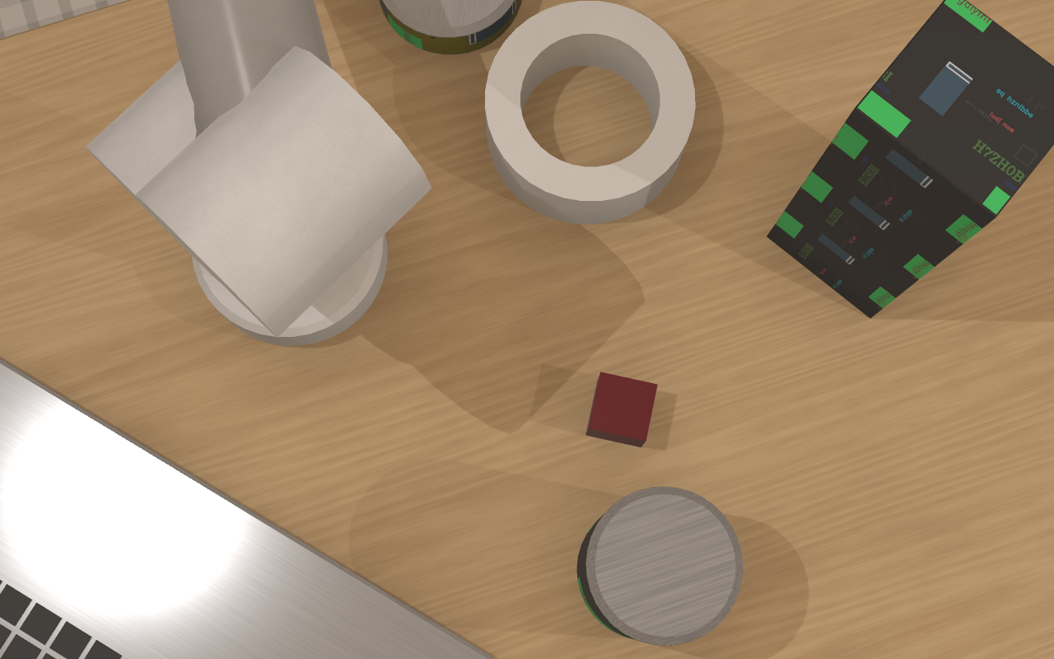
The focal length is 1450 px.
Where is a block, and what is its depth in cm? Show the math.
Pixel: (622, 409)
Opposite edges: (615, 441), (628, 378)
Apparent span = √((628 − 615)² + (441 − 378)²) = 64 px
Real span ≈ 3.4 cm
Distance from the camera = focal length × real span / apparent span = 1450 × 3.4 / 64 = 77.0 cm
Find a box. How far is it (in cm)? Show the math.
Pixel: (922, 158)
Opposite edges: (855, 107), (994, 218)
Apparent span = √((994 − 855)² + (218 − 107)²) = 178 px
Real span ≈ 7.4 cm
Distance from the camera = focal length × real span / apparent span = 1450 × 7.4 / 178 = 60.3 cm
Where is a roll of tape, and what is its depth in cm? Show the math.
Pixel: (609, 49)
Opposite edges: (485, 112), (694, 112)
Apparent span = 694 − 485 = 209 px
Real span ≈ 11.3 cm
Distance from the camera = focal length × real span / apparent span = 1450 × 11.3 / 209 = 78.4 cm
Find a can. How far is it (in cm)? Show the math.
Pixel: (660, 567)
Opposite edges: (604, 625), (719, 511)
Apparent span = √((719 − 604)² + (625 − 511)²) = 162 px
Real span ≈ 7.6 cm
Distance from the camera = focal length × real span / apparent span = 1450 × 7.6 / 162 = 68.0 cm
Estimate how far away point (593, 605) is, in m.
0.707
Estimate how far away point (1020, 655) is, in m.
0.779
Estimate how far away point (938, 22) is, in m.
0.615
